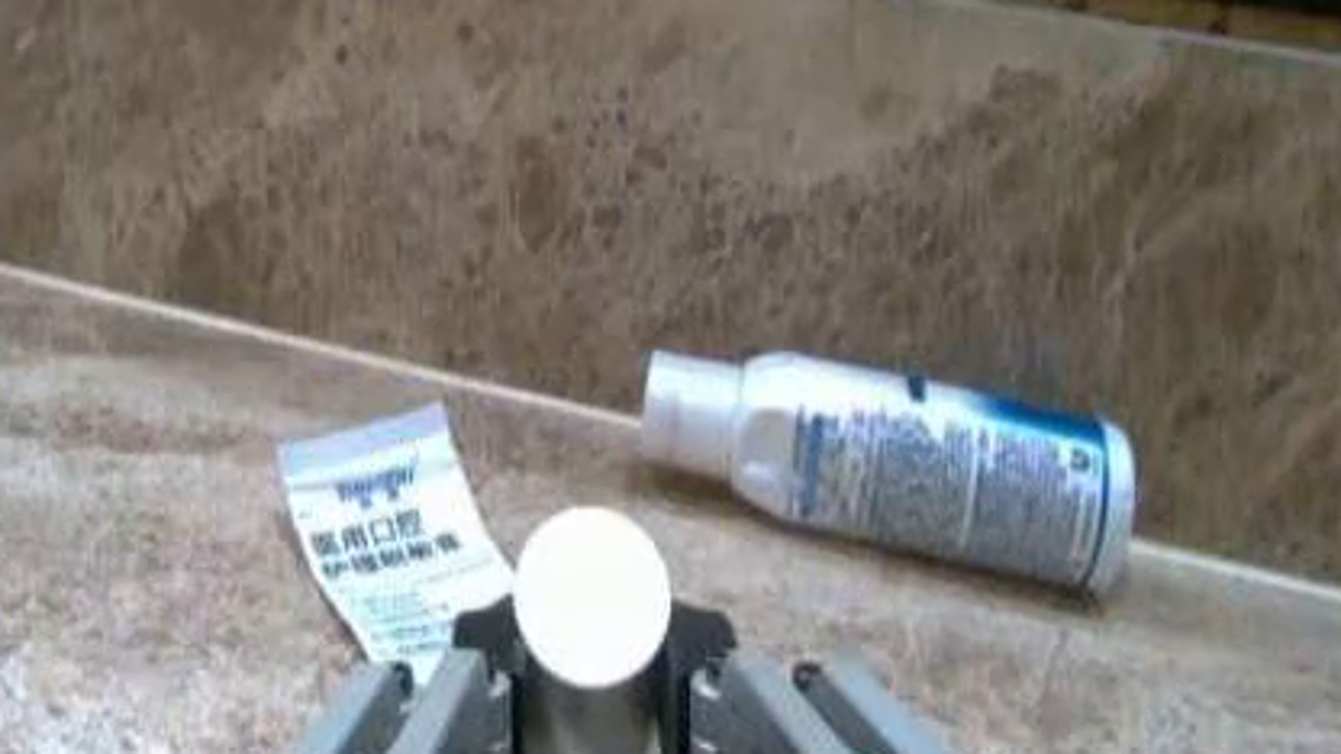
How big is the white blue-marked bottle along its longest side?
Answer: close to 141 millimetres
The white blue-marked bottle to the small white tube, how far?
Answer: ~147 millimetres
